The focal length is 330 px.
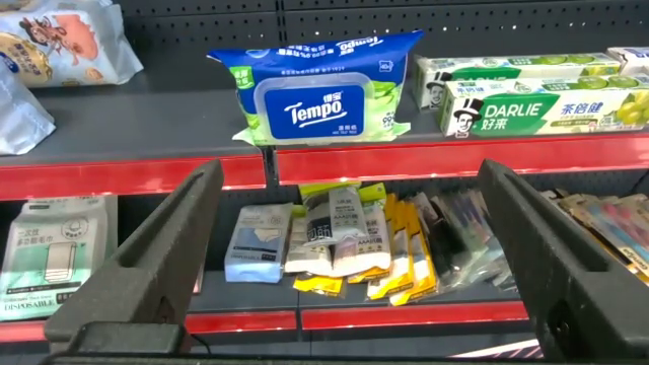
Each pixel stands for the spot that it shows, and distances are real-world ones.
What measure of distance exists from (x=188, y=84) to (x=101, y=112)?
0.118 meters

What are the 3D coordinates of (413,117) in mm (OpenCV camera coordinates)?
(111, -77, 392)

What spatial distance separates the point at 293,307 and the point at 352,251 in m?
0.160

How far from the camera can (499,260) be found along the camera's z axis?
2.130ft

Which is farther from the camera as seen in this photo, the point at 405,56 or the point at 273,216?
the point at 273,216

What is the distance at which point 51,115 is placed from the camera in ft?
1.402

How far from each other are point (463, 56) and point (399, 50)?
278 millimetres

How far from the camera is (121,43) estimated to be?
490 millimetres

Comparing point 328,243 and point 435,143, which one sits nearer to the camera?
point 435,143

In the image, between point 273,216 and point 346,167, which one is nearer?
point 346,167

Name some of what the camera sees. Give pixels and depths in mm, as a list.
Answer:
- blue wipes pack (319, 91): 318 mm
- white pack (56, 252): 708 mm

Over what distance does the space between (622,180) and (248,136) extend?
0.877 metres

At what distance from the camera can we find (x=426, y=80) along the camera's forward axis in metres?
0.386

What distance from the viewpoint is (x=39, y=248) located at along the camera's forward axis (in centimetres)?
71.3

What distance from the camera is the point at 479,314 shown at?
633mm

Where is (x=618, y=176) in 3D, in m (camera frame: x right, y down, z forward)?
(0.695, -0.015, 0.772)

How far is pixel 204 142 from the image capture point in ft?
1.283

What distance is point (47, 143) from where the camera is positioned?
411 mm
